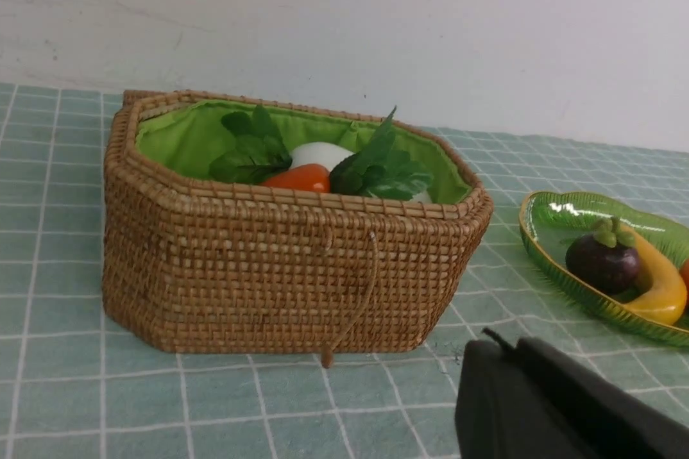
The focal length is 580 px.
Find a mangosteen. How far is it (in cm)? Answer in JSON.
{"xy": [602, 254], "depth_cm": 54.6}
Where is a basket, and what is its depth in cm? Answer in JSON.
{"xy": [254, 268], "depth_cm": 35.9}
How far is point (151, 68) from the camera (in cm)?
74.7
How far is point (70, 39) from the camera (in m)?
0.702
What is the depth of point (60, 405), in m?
0.349
